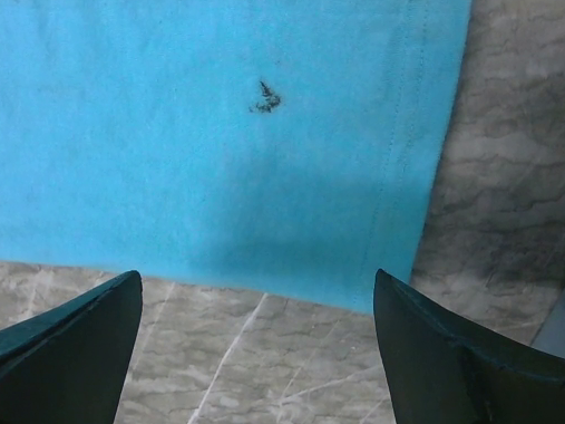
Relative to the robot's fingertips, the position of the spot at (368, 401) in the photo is lower.
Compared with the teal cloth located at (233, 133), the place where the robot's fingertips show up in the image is lower.
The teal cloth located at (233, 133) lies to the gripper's left.
